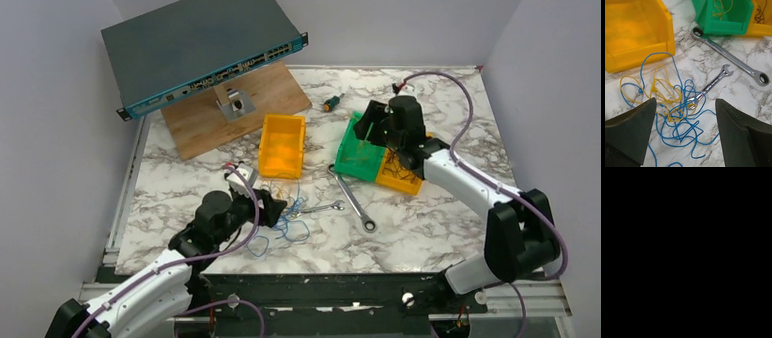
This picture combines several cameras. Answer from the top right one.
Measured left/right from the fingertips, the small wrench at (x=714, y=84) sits 5 centimeters right.
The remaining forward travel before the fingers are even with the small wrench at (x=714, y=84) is 11 centimeters.
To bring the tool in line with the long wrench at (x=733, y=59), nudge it right.
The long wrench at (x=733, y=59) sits 34 centimeters from the camera.
